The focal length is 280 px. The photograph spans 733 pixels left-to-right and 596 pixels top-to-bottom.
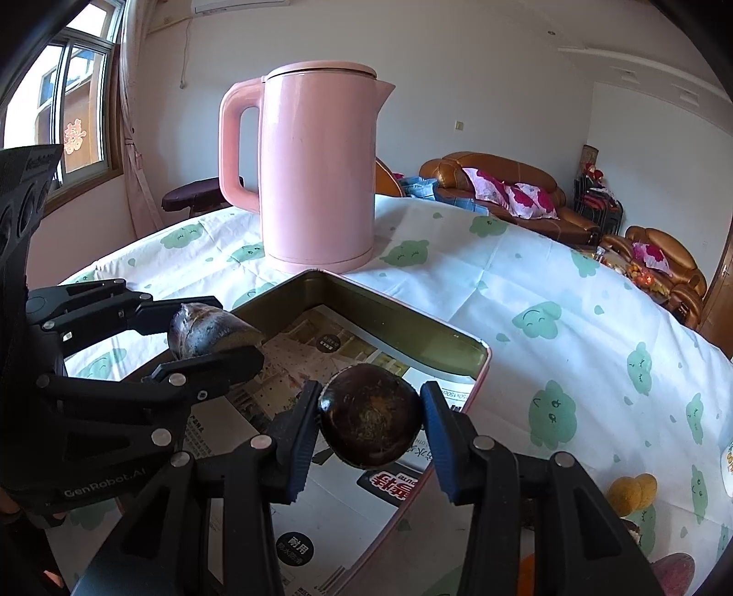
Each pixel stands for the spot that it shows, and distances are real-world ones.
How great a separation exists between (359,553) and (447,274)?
0.284m

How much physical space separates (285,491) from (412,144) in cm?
274.9

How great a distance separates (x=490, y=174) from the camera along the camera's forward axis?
2.293 m

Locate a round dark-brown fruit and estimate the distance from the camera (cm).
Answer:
[370,427], 9.6 cm

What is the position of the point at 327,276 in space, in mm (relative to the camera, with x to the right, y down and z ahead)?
(-33, -30, 217)

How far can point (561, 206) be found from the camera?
268.4 centimetres

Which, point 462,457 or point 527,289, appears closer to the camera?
point 462,457

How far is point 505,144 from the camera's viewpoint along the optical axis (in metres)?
2.465

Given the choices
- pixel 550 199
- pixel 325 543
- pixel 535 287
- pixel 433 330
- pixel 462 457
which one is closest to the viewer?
pixel 462 457

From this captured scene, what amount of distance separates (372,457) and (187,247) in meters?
0.371

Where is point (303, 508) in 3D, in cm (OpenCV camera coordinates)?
(-3.4, 9.8, 11.6)

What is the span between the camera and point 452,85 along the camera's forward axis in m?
1.945

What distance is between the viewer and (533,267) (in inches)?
11.21

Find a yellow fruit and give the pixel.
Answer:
(632, 493)

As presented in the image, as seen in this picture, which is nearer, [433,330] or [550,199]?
[433,330]

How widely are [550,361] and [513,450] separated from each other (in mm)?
107

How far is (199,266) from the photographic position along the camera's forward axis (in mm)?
304

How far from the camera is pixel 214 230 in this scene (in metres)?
0.352

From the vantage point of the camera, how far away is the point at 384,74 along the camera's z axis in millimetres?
1756
